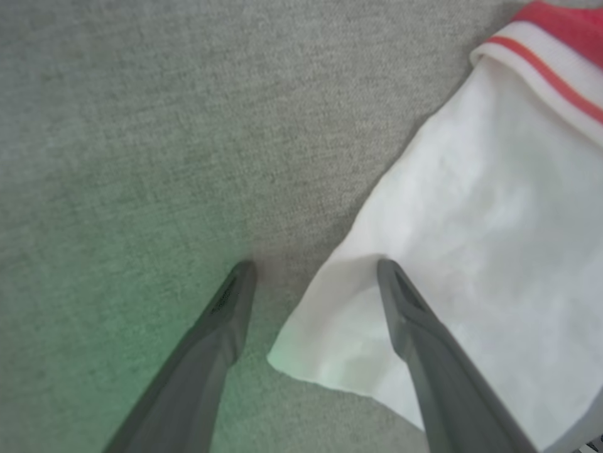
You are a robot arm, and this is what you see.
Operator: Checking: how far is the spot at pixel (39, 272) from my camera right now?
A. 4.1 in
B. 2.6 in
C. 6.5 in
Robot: A. 4.1 in
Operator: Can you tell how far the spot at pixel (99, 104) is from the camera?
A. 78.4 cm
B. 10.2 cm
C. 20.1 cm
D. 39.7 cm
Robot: B. 10.2 cm
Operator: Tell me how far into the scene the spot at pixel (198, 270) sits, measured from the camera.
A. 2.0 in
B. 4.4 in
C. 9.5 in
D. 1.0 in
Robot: B. 4.4 in
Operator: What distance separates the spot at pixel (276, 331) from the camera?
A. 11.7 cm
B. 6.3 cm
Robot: A. 11.7 cm
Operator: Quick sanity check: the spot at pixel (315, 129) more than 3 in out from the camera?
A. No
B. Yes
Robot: B. Yes
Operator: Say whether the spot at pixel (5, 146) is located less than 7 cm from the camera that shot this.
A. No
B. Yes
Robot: A. No
